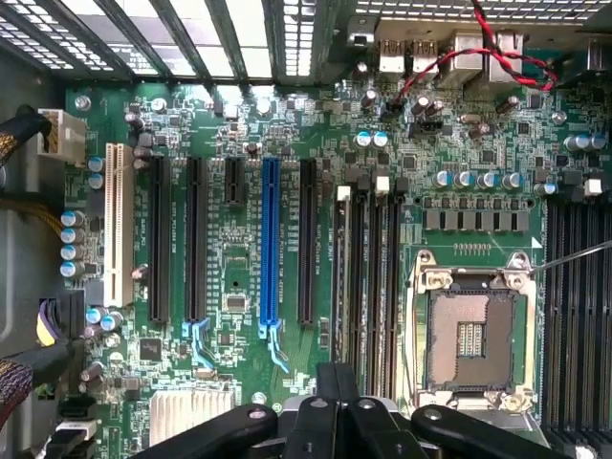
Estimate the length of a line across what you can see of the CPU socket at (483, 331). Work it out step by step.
Actual size ≈ 7.7 cm
Edges: (405, 330), (535, 332)
Apparent size = √((535 − 405)² + (332 − 330)²) = 130 px
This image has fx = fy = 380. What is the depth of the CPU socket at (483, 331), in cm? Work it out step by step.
Distance = focal length × actual size ÷ apparent size = 380 × 7.7 ÷ 130 = 22.5 cm
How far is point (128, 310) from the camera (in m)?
0.211
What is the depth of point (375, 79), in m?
0.213
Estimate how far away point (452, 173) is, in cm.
21.6
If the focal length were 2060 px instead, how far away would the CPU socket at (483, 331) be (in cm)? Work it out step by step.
Distance = focal length × actual size ÷ apparent size = 2060 × 7.7 ÷ 130 = 122.0 cm
